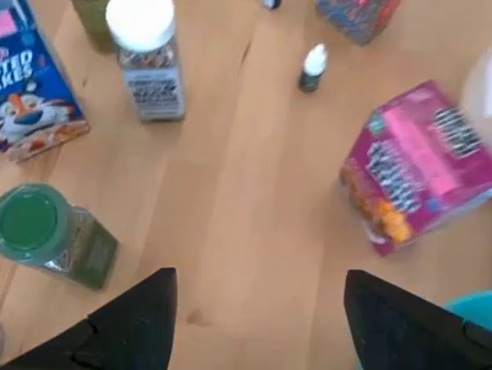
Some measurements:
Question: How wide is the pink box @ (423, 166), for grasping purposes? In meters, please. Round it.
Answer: 0.07 metres.

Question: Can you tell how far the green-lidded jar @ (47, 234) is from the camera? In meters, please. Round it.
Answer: 0.21 metres.

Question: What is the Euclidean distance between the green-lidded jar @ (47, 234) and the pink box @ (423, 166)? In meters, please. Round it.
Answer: 0.20 metres.

